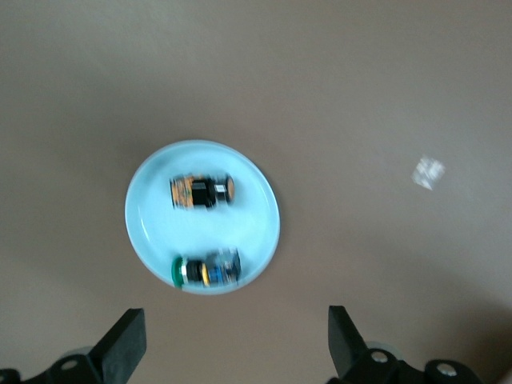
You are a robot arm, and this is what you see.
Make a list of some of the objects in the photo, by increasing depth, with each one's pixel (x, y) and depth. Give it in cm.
black and orange bottle: [190, 191]; 34.6 cm
clear plastic piece: [428, 171]; 34.8 cm
bottle with green cap: [222, 266]; 35.7 cm
light blue plate: [158, 232]; 38.8 cm

